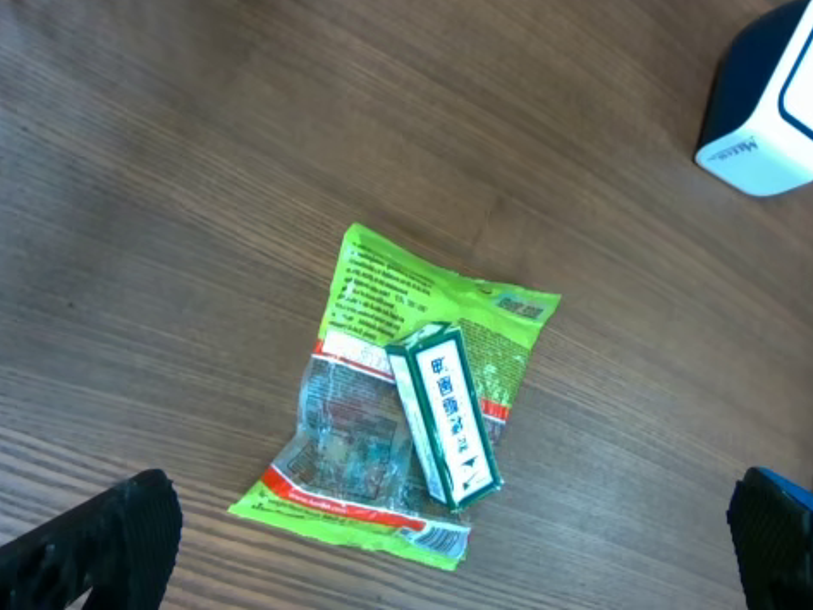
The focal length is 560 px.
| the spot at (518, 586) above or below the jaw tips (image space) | below |
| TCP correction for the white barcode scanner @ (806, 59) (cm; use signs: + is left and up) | [-23, 6] |
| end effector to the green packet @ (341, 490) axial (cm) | 14 |
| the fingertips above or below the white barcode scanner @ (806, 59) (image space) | below |
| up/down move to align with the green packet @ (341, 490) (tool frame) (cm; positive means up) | -14 |
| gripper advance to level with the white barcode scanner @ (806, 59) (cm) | 34 |
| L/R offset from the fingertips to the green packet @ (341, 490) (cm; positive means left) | 6 |
